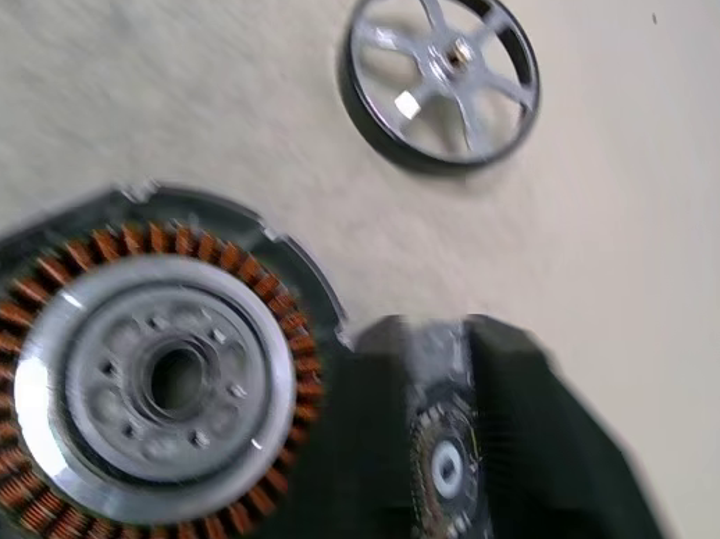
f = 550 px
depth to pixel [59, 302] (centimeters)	11
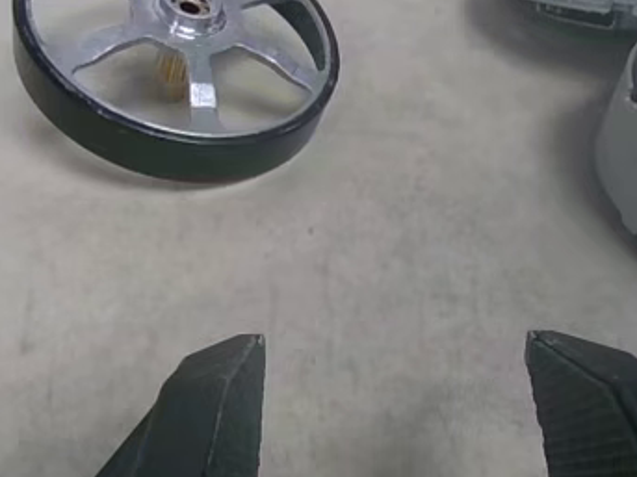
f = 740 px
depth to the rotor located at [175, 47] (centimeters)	17
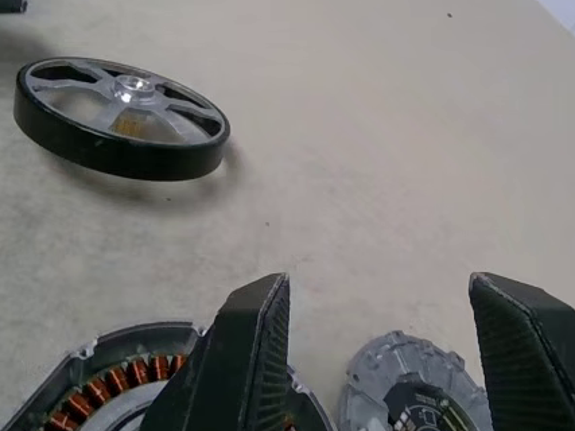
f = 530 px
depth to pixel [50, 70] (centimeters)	22
